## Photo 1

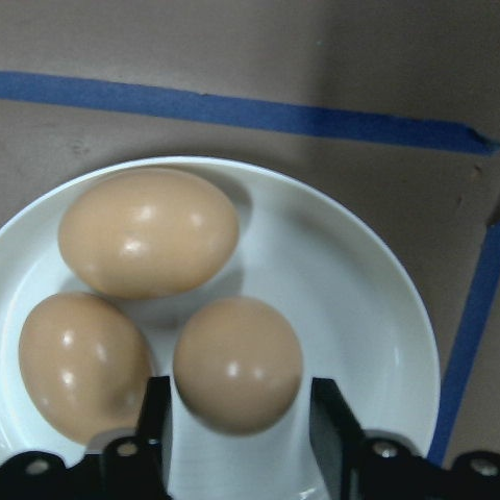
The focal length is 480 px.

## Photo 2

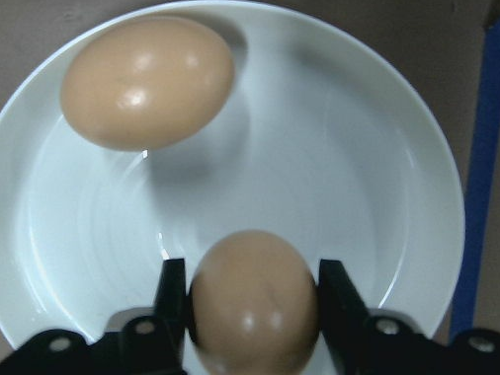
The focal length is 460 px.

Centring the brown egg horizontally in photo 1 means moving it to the right.
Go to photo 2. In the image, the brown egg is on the left.
